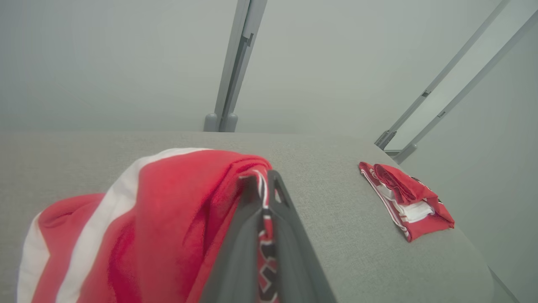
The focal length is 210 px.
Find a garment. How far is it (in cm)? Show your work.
Location: (419, 213)
Opposite edges: (386, 208), (423, 184)
Size in the image = sqrt((423 - 386)^2 + (208 - 184)^2) = 44 px
Physical size ≈ 9.2 cm
Distance from the camera = focal length * physical size / size in the image = 210 * 9.2 / 44 = 43.9 cm
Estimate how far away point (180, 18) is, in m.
0.469
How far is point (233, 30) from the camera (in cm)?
53.5
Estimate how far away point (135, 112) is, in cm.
59.2
